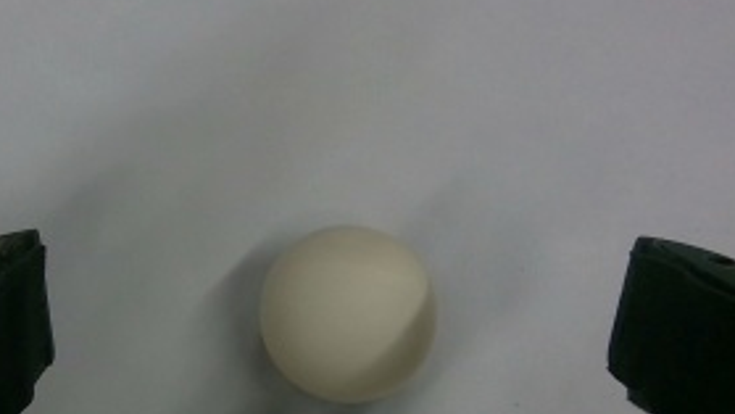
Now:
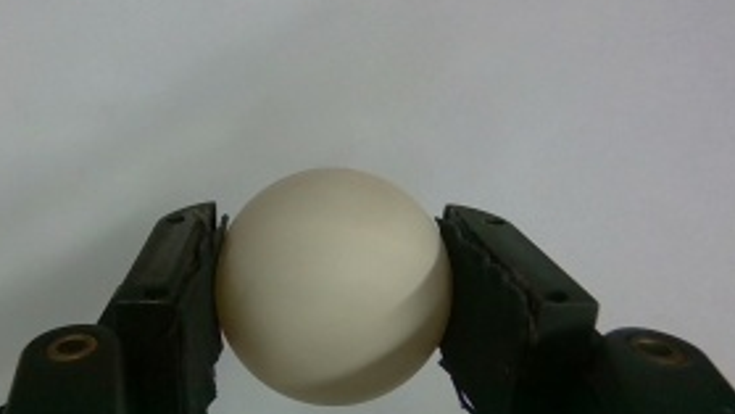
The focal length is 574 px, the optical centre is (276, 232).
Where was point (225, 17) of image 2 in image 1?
[97, 45]
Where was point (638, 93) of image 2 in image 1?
[677, 59]
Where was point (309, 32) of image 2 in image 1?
[217, 48]
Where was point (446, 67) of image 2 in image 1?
[413, 65]
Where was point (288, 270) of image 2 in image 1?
moved
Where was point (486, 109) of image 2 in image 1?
[477, 115]
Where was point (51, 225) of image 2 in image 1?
out of view
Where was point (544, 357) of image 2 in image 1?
on the gripper
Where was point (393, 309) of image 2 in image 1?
moved
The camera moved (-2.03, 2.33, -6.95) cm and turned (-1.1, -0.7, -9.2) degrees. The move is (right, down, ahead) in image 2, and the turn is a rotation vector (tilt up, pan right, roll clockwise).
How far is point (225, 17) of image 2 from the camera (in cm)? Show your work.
Match in image 1: (97, 45)
Lens distortion: small
Without the rotation = (97, 45) rotated by (1.1, 0.7, 9.2) degrees = (137, 8)
Parallax in x = 137 - 225 = -88 px
Pixels from centre = 137 - 276 = -139 px
Depth = (focal length × move right - pixels from centre × move ahead) / parallax = (574 × (-2.03) - (-139) × (-6.95)) / (-88) = (-1165.22 - 966.05) / (-88) = -2131.27 / (-88) = 24.2 cm
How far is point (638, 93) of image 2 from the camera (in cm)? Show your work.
Match in image 1: (677, 59)
Lens distortion: small
Without the rotation = (677, 59) rotated by (1.1, 0.7, 9.2) degrees = (713, 113)
Parallax in x = 713 - 638 = 75 px
Pixels from centre = 713 - 276 = 437 px
Depth = (focal length × move right - pixels from centre × move ahead) / parallax = (574 × (-2.03) - 437 × (-6.95)) / 75 = (-1165.22 - (-3037.15)) / 75 = 1871.93 / 75 = 25.0 cm
